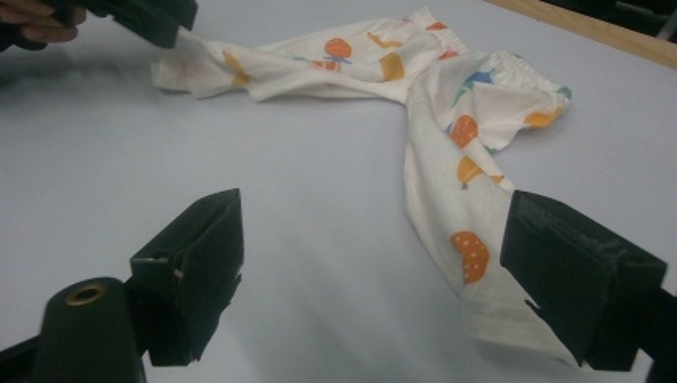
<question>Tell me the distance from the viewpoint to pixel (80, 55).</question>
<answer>Somewhere near 13.5 in.</answer>
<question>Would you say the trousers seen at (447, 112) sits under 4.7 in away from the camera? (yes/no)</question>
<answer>No.</answer>
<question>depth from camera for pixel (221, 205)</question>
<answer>Its depth is about 3.2 in.</answer>
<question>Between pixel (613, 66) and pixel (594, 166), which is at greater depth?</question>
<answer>That would be pixel (613, 66).</answer>
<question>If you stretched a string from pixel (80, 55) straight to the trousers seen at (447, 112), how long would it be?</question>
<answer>They're about 14.0 in apart.</answer>
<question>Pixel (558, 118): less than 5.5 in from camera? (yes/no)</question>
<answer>No.</answer>
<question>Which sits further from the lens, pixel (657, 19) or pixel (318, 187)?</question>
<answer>Pixel (657, 19) is more distant.</answer>
